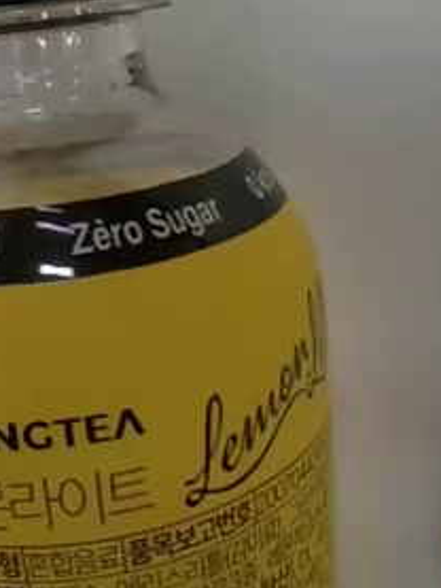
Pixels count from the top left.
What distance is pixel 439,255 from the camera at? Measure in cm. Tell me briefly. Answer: The depth of pixel 439,255 is 12.6 cm.
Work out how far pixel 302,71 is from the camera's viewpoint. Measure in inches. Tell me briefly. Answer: Pixel 302,71 has a depth from the camera of 4.7 in.
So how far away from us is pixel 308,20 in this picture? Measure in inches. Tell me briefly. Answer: Pixel 308,20 is at a depth of 4.6 in.
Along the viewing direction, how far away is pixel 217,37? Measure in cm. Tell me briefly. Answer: The camera is separated from pixel 217,37 by 12.0 cm.
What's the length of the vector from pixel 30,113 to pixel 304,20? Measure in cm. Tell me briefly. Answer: The real-world distance between pixel 30,113 and pixel 304,20 is approximately 4.9 cm.
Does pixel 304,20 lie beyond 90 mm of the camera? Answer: Yep
